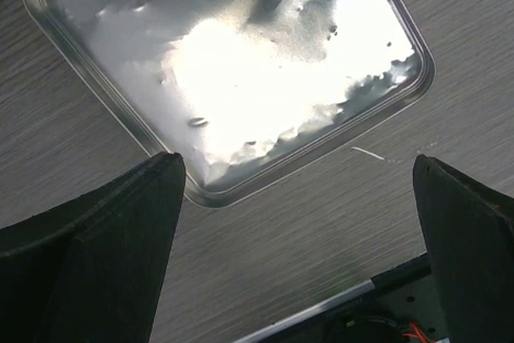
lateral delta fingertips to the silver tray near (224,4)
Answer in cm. left 4.4
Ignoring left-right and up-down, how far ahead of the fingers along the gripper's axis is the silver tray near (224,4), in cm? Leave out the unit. 12.8
